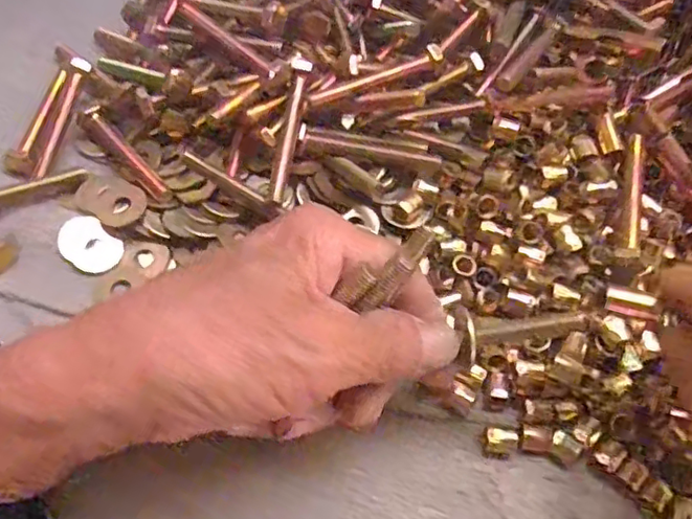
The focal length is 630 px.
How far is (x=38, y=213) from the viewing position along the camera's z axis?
0.264 meters

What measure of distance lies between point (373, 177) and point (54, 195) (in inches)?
5.49

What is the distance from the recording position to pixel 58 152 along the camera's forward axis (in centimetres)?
27.6

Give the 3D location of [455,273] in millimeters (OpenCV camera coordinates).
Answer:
(46, 6, 262)

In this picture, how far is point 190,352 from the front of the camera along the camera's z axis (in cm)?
15.9

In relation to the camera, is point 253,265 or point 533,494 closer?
point 253,265

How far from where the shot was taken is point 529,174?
276 mm

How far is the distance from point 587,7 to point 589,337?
0.521ft

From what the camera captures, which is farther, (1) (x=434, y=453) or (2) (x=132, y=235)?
(2) (x=132, y=235)

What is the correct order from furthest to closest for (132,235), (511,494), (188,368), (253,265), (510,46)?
(510,46) > (132,235) > (511,494) > (253,265) > (188,368)

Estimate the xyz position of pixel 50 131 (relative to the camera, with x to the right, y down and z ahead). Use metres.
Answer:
(-0.134, -0.058, 0.279)

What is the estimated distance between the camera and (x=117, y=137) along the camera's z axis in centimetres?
27.8

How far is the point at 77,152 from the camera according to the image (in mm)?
279

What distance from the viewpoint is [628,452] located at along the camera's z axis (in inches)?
9.23

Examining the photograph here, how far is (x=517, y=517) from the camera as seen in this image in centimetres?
22.4

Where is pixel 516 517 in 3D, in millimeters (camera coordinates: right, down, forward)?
(60, 91, 224)

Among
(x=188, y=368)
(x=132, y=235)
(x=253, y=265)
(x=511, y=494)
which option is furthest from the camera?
(x=132, y=235)

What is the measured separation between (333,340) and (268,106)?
0.134 metres

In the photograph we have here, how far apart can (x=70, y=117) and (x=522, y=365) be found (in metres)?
0.224

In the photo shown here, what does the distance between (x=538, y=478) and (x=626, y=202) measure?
0.378 ft

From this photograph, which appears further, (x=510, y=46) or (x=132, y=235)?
(x=510, y=46)

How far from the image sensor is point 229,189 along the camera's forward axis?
0.267 meters

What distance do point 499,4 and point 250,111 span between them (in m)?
0.138
